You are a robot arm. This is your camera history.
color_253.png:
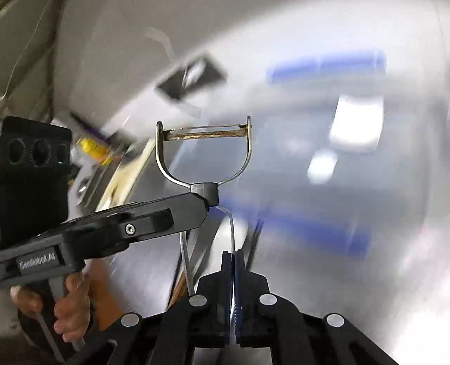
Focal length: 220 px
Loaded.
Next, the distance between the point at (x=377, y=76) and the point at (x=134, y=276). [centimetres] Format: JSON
{"value_cm": 74.8}

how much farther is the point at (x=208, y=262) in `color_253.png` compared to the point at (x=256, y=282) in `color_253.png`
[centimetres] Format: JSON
{"value_cm": 29.5}

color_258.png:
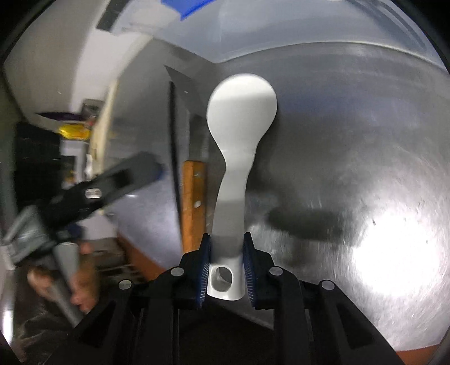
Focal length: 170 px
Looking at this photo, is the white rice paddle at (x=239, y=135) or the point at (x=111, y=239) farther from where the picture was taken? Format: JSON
{"value": "point at (x=111, y=239)"}

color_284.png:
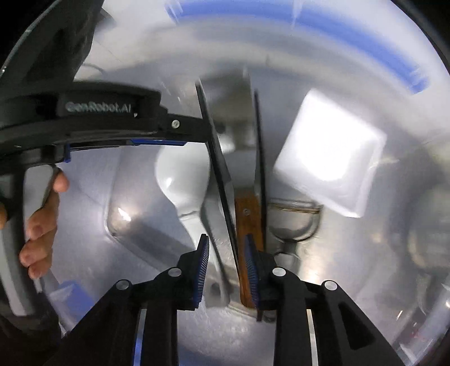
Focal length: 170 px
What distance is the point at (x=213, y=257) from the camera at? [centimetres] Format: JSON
{"value_cm": 16.6}

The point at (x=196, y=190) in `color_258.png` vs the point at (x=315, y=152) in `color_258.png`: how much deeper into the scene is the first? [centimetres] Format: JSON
{"value_cm": 7.0}

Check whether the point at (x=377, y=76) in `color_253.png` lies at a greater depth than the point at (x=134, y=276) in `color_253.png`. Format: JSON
{"value": false}

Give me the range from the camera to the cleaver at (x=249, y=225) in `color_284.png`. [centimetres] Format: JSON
{"value_cm": 15.1}

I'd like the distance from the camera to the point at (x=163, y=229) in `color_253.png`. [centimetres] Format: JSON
{"value_cm": 10.7}

